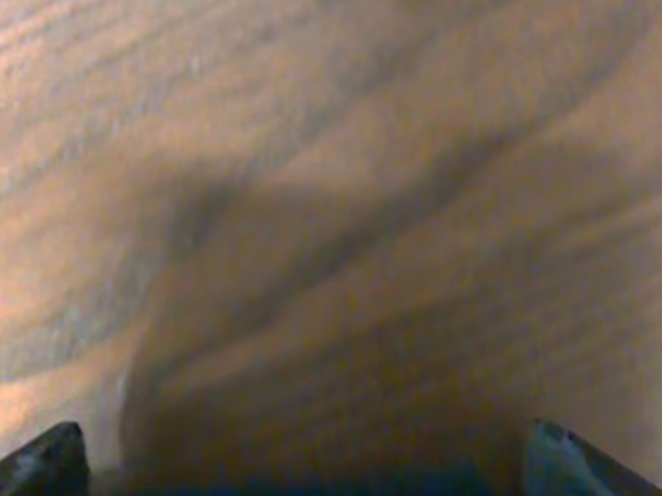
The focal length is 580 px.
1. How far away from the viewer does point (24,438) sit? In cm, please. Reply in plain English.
Point (24,438) sits 11.0 centimetres from the camera.
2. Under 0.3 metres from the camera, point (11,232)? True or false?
True
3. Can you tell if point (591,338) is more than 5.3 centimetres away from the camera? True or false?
True
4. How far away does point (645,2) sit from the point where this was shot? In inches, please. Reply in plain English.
From where the picture was taken, point (645,2) is about 4.3 inches away.
